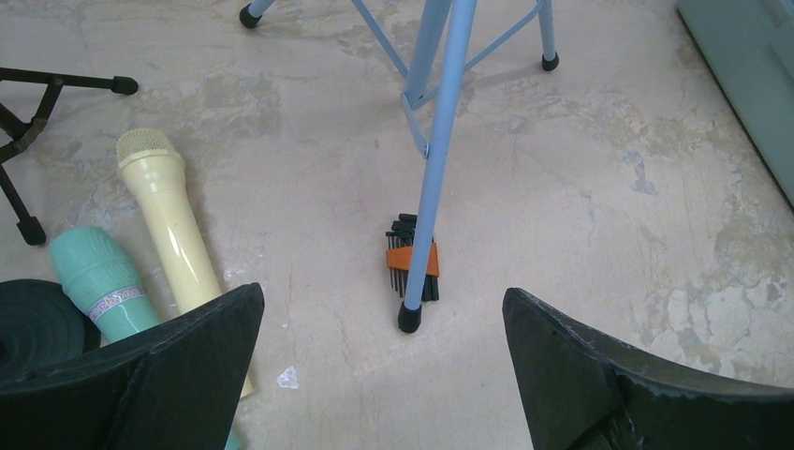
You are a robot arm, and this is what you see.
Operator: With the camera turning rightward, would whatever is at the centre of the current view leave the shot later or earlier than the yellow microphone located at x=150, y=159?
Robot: later
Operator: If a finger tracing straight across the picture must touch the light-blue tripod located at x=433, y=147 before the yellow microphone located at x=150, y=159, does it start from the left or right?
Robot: right
